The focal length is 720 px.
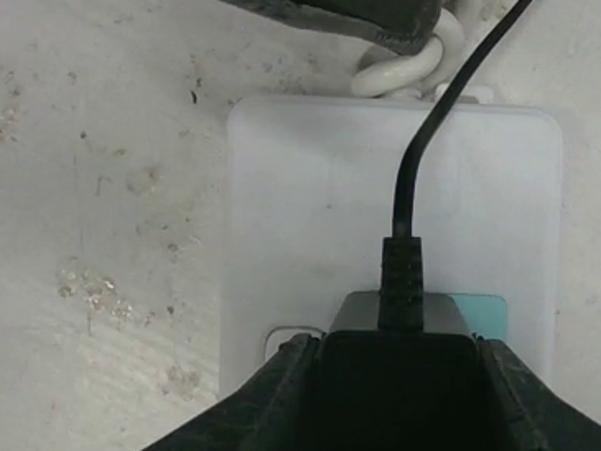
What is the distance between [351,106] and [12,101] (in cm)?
9.5

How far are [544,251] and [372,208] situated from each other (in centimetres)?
4.0

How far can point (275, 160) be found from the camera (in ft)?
0.537

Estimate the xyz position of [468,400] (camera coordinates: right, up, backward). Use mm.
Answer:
(28, -29, -114)

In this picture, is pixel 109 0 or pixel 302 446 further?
pixel 109 0

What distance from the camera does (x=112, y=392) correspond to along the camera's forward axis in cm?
20.2

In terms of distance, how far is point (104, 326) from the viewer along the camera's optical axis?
202 millimetres

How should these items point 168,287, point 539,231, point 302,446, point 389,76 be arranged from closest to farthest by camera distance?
point 302,446
point 539,231
point 389,76
point 168,287

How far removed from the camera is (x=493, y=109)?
0.158 metres

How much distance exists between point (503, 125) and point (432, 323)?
2.18 inches

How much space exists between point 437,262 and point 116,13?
0.109 m

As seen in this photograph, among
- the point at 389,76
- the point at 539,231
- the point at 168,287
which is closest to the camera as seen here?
the point at 539,231

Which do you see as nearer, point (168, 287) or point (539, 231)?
point (539, 231)

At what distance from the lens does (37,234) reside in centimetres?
20.3

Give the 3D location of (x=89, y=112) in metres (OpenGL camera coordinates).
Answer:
(-0.055, 0.030, -0.201)

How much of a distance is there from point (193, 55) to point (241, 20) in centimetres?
1.6

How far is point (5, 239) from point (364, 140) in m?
0.104

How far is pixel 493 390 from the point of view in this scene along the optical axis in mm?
106

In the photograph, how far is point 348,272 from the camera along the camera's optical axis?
163 mm

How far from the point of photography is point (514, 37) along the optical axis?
0.193 m

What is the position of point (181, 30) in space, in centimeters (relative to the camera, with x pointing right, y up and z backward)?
(-3.0, 5.2, -19.9)

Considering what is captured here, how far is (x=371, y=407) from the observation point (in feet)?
0.379

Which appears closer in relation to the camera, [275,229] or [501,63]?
[275,229]
